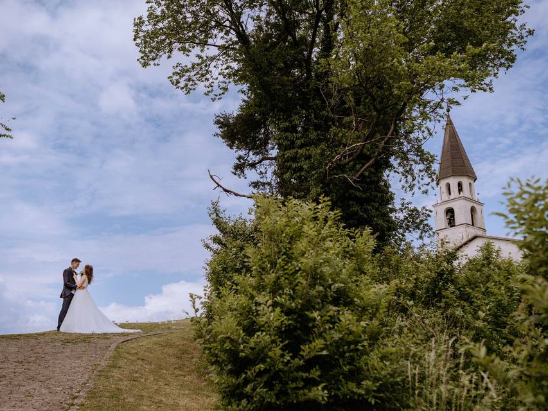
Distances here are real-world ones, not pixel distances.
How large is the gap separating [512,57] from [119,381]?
2308cm

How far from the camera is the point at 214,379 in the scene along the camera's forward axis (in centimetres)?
608

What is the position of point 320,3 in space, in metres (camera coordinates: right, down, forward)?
(2.28, -9.84, 21.97)

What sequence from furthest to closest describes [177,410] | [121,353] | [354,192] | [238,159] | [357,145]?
[238,159] > [354,192] > [357,145] > [121,353] > [177,410]

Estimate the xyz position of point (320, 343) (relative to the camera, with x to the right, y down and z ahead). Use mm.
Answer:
(560, 1669, 5464)

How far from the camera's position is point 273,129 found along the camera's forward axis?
76.5 ft

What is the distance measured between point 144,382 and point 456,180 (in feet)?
186

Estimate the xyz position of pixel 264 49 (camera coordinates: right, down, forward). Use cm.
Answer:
(-44, -701, 2023)

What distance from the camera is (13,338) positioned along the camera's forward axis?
15732 mm

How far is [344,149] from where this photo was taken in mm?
17836

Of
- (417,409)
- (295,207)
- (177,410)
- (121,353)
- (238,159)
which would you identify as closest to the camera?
(417,409)

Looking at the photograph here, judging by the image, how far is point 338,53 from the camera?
19682mm

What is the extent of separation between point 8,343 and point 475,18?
74.0ft

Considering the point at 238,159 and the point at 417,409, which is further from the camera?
the point at 238,159

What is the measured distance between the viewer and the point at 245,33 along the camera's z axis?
71.7 feet

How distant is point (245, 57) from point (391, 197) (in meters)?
9.51

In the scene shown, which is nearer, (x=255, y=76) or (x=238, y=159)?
(x=255, y=76)

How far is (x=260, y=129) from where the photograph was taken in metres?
25.6

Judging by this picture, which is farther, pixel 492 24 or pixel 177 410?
pixel 492 24

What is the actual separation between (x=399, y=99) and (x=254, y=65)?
6.52 meters

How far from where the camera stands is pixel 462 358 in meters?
6.62

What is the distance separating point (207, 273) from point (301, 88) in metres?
10.9

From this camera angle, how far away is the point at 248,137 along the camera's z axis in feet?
83.8
